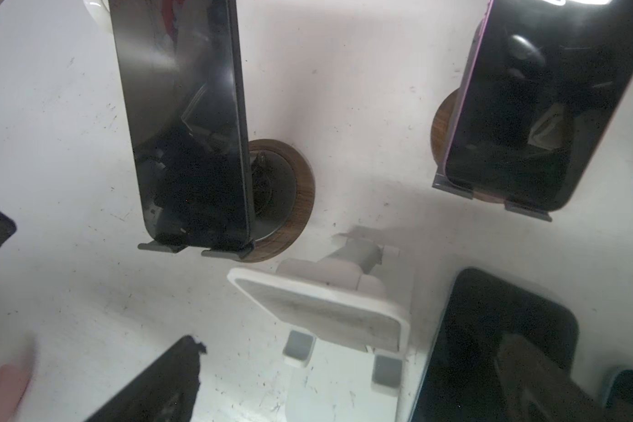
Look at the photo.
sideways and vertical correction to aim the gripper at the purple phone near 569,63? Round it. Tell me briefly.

Correction is 11 cm right and 7 cm up.

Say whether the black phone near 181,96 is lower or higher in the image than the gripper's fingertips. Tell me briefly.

In the image, the black phone near 181,96 appears higher than the gripper's fingertips.

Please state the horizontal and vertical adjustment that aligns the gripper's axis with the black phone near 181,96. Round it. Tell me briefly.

The gripper should go 9 cm left and 5 cm up.

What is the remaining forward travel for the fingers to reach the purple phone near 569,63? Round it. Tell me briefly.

9 cm from the fingertips.

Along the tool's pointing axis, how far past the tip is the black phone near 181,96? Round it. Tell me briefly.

Roughly 10 cm ahead of the tips.

